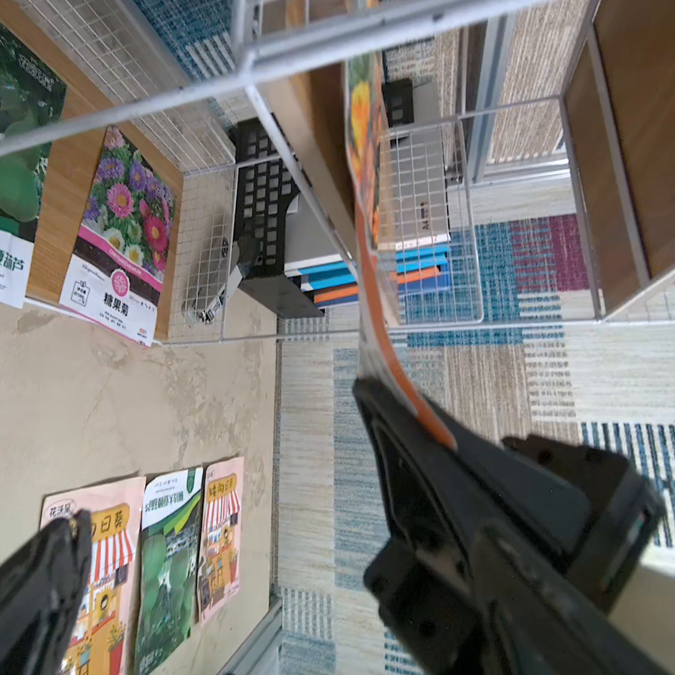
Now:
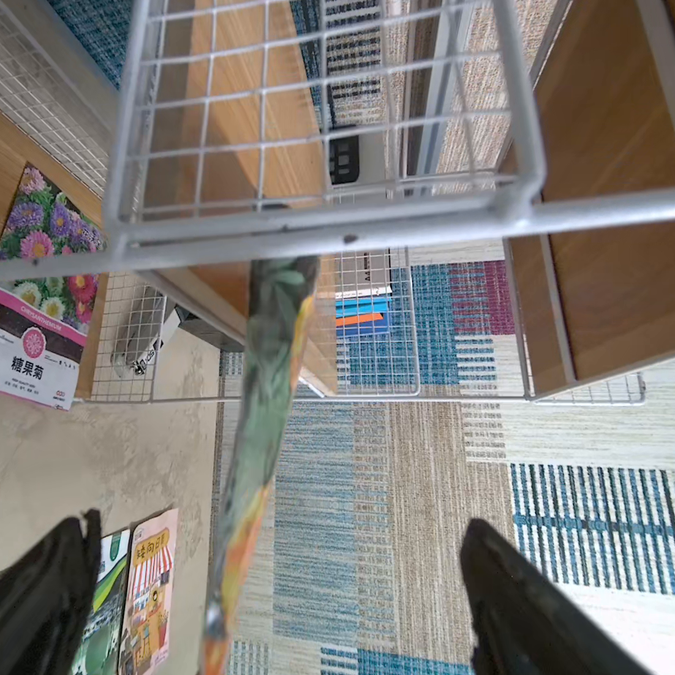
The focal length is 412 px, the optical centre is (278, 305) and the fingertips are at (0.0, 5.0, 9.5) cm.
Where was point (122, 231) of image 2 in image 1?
[249, 49]
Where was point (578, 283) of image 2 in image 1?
[651, 181]
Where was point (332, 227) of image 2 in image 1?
[424, 12]
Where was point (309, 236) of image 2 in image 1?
[404, 23]
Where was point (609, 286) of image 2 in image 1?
out of view
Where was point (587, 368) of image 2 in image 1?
[661, 263]
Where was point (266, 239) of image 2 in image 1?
[366, 34]
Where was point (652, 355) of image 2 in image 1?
out of view
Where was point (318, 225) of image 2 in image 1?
[412, 13]
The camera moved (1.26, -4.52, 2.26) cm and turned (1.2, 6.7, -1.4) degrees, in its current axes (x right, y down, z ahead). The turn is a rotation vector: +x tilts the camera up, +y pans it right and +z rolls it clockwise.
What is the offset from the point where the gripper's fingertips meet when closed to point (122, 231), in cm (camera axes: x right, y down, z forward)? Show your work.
Match in image 1: (249, 49)
Lens distortion: small, but non-square pixels can throw off triangulation
Depth by eye ≈ 8.5 cm
Right of the camera = (x − centre x) × depth ÷ focal length = (122 − 278) × 8.5 ÷ 412 = -3.2 cm
Down from the camera = (y − centre y) × depth ÷ focal length = (231 − 305) × 8.5 ÷ 412 = -1.5 cm
From the fingertips = (right, down, depth) − fingertips = (-3.2, -1.5, 8.5) − (0.0, 5.0, 9.5) = (-3.2, -6.5, -1.0) cm
Between the fingers? no
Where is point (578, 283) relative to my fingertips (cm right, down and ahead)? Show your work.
Match in image 1: (651, 181)
Lens distortion: small, but non-square pixels can throw off triangulation
Depth by eye ≈ 23.7 cm
Right of the camera ≈ 17.4 cm
Down from the camera ≈ -1.2 cm
From the fingertips = (right, down, depth) − fingertips = (17.4, -1.2, 23.7) − (0.0, 5.0, 9.5) = (17.4, -6.2, 14.2) cm
Between the fingers? no
